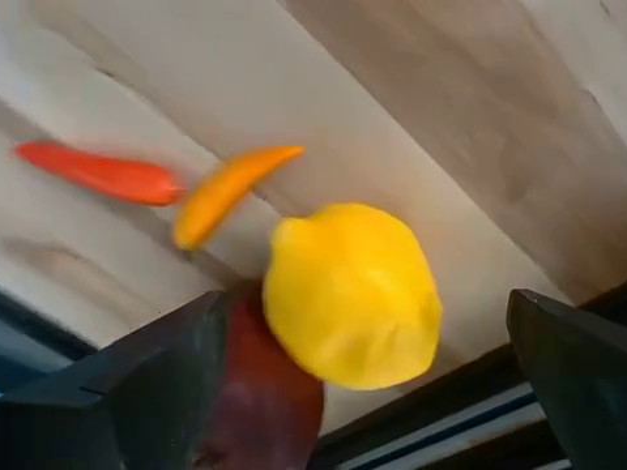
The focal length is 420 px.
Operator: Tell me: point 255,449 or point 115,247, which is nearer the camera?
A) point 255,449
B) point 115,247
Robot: A)
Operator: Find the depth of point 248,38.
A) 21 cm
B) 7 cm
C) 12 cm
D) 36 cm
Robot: C)
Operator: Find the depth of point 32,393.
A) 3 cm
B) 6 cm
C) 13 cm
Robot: B)
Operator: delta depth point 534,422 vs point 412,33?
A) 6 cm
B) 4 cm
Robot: A)
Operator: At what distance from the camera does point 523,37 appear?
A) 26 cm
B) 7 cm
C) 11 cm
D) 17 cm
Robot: C)
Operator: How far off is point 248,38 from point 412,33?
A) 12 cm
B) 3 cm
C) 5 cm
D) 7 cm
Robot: C)
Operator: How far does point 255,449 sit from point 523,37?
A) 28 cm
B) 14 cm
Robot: B)
